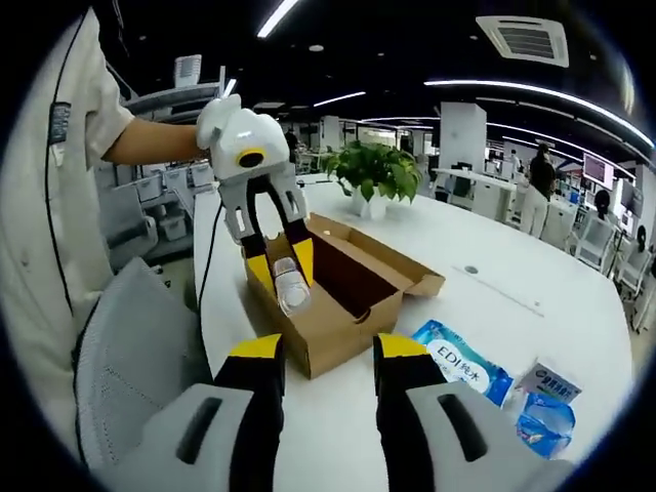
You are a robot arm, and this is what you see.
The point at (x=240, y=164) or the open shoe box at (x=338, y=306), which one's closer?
point at (x=240, y=164)

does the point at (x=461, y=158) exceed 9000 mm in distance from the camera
No.

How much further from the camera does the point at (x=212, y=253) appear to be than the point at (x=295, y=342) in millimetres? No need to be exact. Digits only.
325

